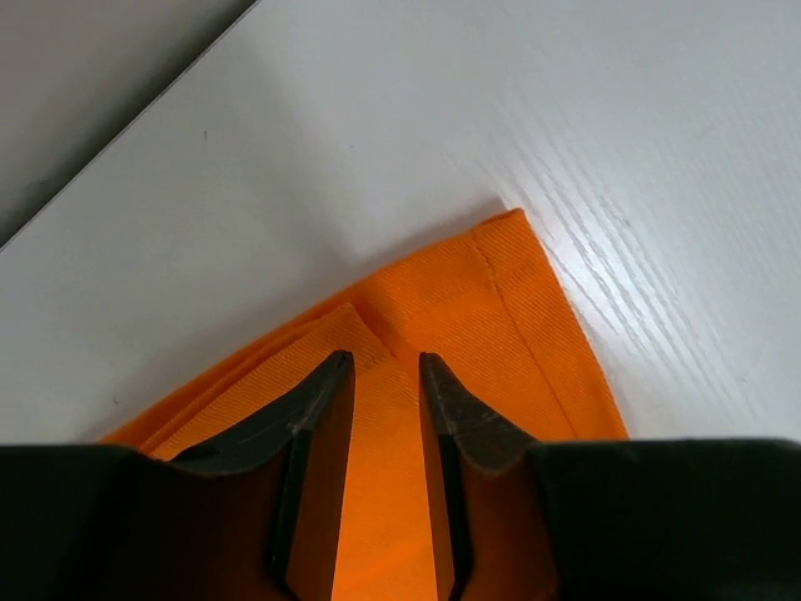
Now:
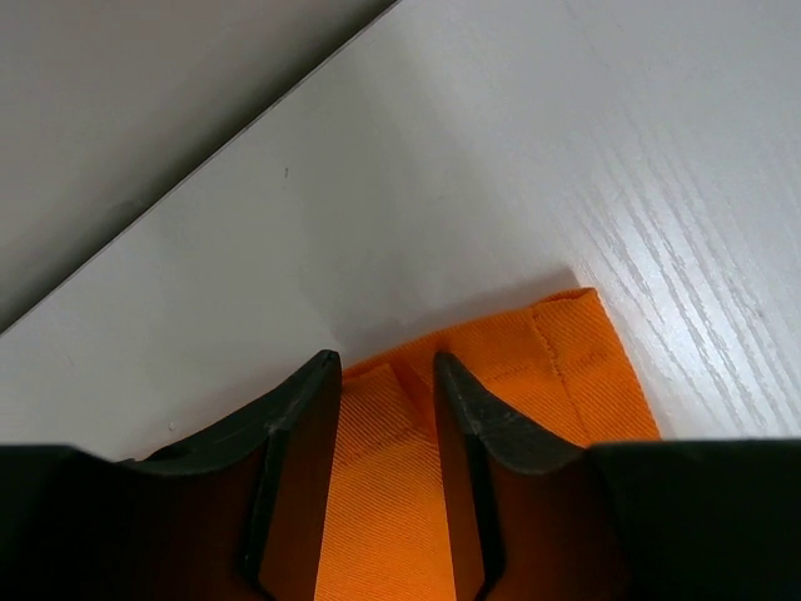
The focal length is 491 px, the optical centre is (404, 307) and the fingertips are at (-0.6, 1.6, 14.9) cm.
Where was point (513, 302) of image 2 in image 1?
[455, 228]
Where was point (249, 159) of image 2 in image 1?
[166, 126]
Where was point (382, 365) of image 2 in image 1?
[344, 303]
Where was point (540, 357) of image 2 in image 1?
[480, 275]
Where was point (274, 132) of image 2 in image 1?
[188, 98]
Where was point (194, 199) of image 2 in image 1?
[114, 170]
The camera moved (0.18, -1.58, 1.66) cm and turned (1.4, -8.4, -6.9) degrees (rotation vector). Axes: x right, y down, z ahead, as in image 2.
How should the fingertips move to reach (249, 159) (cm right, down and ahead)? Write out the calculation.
In image 1: (166, 126)
Lens distortion: small
Corrected for the turn = (166, 126) rotated by (-1.4, 8.4, 6.9) degrees = (272, 127)
Parallax in y = 127 - 159 = -32 px
Pixels from centre = 127 - 307 = -180 px
Depth = (focal length * move down - pixels from centre * move ahead) / parallax = (491 * (-1.58) - (-180) * 1.66) / (-32) = (-775.78 - (-298.8)) / (-32) = -476.98 / (-32) = 14.9 cm
Right of the camera = (x - centre x) * depth / focal length = (249 - 404) * 14.9 / 491 = -4.7 cm
Down from the camera = (y - centre y) * depth / focal length = (159 - 307) * 14.9 / 491 = -4.5 cm
Offset = (right, down, depth) - fingertips = (-4.7, -4.5, 14.9) - (-0.6, 1.6, 14.9) = (-4.1, -6.1, 0.0) cm
Between the fingers? no
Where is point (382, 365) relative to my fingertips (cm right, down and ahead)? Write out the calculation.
In image 1: (344, 303)
Lens distortion: small
Corrected for the turn = (344, 303) rotated by (-1.4, 8.4, 6.9) degrees = (416, 312)
Parallax in y = 312 - 365 = -53 px
Pixels from centre = 312 - 307 = 5 px
Depth = (focal length * move down - pixels from centre * move ahead) / parallax = (491 * (-1.58) - 5 * 1.66) / (-53) = (-775.78 - 8.3) / (-53) = -784.08 / (-53) = 14.8 cm
Right of the camera = (x - centre x) * depth / focal length = (382 - 404) * 14.8 / 491 = -0.7 cm
Down from the camera = (y - centre y) * depth / focal length = (365 - 307) * 14.8 / 491 = 1.7 cm
Offset = (right, down, depth) - fingertips = (-0.7, 1.7, 14.8) - (-0.6, 1.6, 14.9) = (-0.1, 0.1, -0.1) cm
Between the fingers? yes
